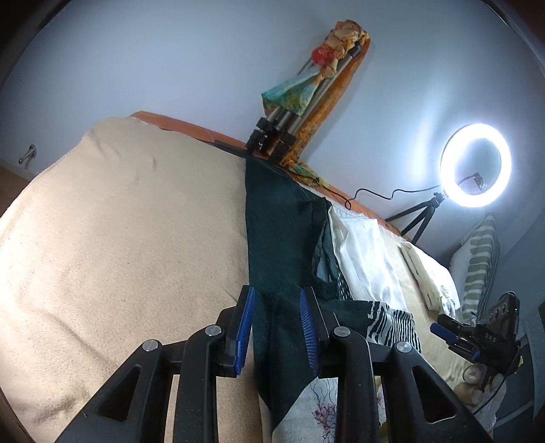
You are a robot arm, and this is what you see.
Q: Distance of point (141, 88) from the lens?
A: Around 0.288 m.
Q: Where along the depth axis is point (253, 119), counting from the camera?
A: Roughly 0.381 m.
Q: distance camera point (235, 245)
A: Estimated at 0.212 m.
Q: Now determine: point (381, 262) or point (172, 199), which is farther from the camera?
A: Point (381, 262), I'd say.
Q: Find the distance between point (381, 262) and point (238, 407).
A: My estimate is 0.347 m.
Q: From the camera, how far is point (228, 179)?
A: The depth is 0.281 m.
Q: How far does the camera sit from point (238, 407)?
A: Maybe 0.108 m.
